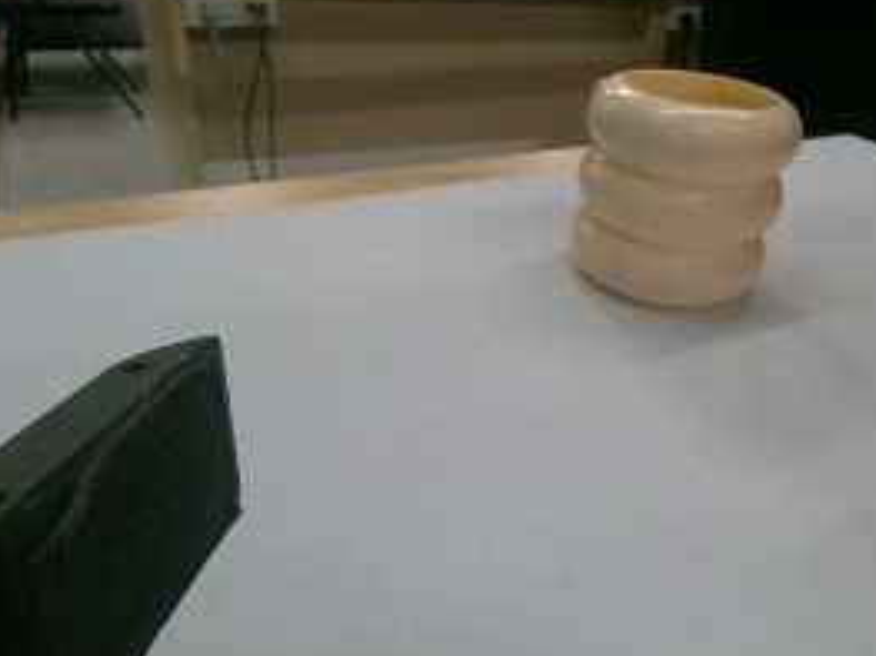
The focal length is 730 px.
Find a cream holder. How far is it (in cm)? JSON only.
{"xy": [697, 134], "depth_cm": 31.6}
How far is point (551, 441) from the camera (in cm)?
27.2
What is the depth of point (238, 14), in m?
1.41
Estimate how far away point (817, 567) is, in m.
0.23
